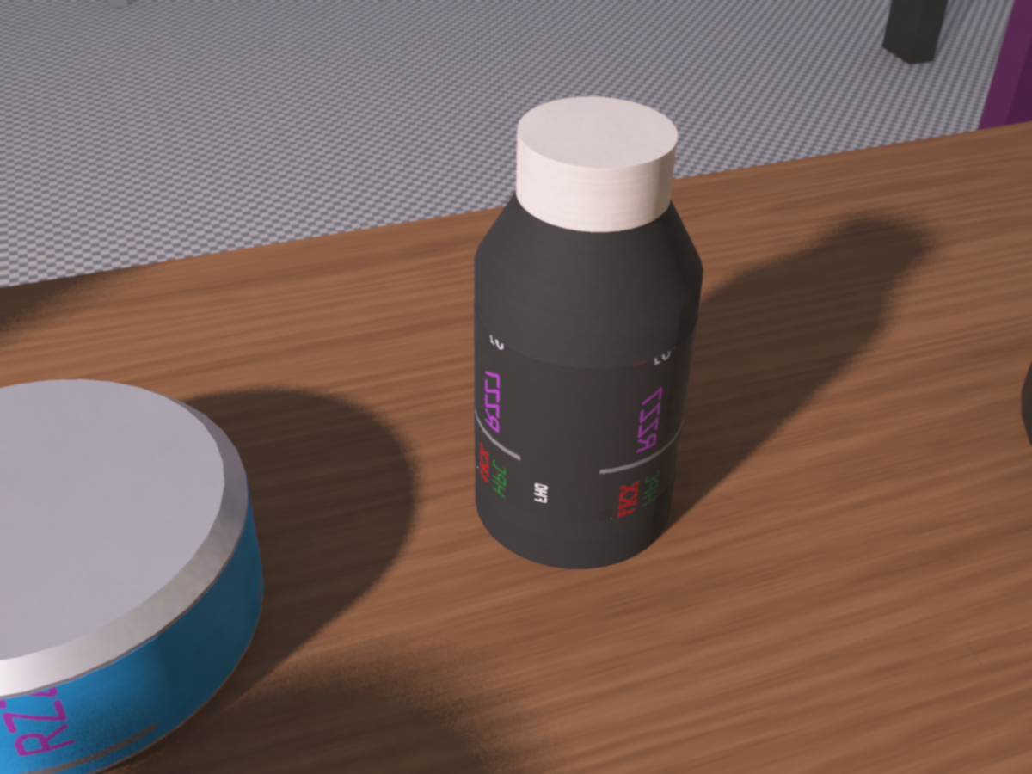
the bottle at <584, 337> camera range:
8.5 inches.
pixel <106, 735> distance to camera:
8.1 inches.
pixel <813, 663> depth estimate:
9.3 inches.
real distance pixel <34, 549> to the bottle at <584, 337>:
4.3 inches.
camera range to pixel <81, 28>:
105.7 inches.
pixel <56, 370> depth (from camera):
12.2 inches.
